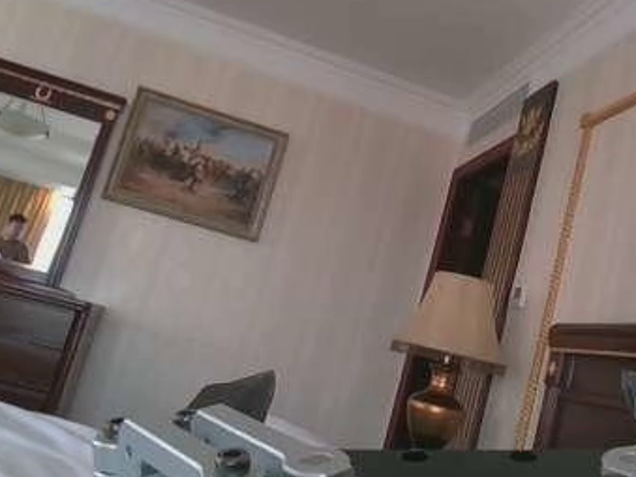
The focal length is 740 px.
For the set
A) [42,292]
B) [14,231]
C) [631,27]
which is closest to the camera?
[631,27]

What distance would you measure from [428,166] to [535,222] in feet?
4.455

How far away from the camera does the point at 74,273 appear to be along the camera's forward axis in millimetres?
3745

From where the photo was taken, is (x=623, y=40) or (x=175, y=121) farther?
(x=175, y=121)

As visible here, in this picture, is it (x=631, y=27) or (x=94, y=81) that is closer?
(x=631, y=27)

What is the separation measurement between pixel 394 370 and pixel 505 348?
4.137 feet

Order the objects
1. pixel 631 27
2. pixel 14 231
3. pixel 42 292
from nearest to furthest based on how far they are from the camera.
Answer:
pixel 631 27 < pixel 42 292 < pixel 14 231

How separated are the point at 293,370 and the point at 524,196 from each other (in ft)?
5.165

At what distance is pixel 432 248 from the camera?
4.046 metres

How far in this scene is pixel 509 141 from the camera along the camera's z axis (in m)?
3.332

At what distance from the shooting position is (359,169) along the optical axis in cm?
403.0

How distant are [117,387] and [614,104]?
2.642 metres

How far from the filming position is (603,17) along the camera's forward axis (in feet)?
8.853

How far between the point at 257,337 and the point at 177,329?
0.398 m

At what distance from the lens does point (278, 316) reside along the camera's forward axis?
3.876 m

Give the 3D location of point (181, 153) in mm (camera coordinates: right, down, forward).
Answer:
(-688, -441, 3880)

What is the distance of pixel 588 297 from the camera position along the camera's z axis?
7.346ft

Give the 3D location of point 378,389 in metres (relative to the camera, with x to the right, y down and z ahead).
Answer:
(0.326, 0.800, 3.916)

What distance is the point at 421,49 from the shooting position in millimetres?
3646

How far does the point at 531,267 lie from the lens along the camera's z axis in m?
2.718

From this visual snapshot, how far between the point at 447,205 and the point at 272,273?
100.8cm

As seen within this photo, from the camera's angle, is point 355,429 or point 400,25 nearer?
point 400,25

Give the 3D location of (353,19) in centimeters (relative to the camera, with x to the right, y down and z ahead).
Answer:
(17.7, -106.1, 354.3)
